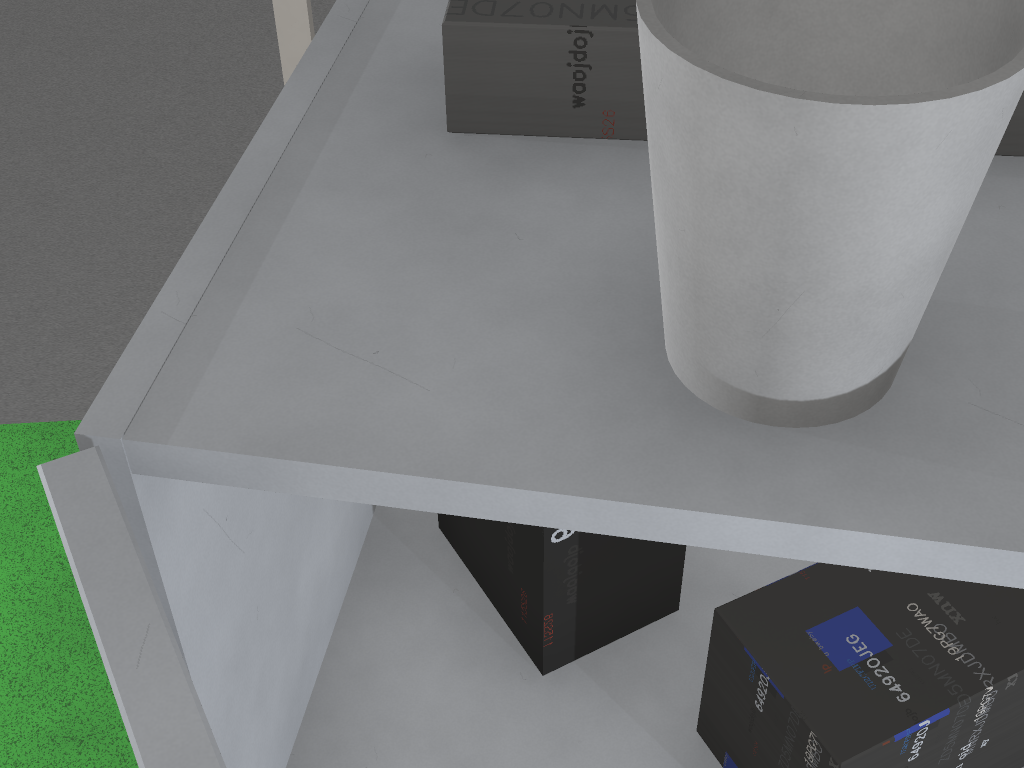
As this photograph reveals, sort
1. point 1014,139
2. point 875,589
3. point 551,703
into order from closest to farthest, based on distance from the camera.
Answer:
point 1014,139, point 875,589, point 551,703

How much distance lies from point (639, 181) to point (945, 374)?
105 mm

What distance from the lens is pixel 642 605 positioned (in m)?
0.493

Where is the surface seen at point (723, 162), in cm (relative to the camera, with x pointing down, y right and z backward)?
(-4.2, 4.0, -25.0)

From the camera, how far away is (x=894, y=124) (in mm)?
233

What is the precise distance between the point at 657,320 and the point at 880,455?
0.066 m

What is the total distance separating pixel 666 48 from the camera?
246 millimetres

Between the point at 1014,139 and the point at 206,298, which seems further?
the point at 1014,139

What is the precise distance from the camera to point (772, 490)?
0.285 m

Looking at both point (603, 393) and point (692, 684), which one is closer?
point (603, 393)

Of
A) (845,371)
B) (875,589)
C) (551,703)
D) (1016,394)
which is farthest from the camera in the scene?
(551,703)

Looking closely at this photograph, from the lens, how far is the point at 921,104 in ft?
0.756

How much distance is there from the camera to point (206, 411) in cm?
30.5

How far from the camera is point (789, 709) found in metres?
0.397

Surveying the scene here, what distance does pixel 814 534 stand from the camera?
0.279m

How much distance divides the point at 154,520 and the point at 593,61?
17.3cm

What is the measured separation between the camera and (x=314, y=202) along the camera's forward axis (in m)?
0.367

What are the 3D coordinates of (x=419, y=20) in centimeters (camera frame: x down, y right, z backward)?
(-12.2, -3.1, -44.5)

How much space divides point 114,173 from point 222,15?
0.705 metres

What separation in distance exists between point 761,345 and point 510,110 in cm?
13.7

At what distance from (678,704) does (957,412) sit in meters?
0.212

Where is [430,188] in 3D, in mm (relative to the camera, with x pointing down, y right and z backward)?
(-55, -23, -371)

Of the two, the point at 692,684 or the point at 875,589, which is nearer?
the point at 875,589
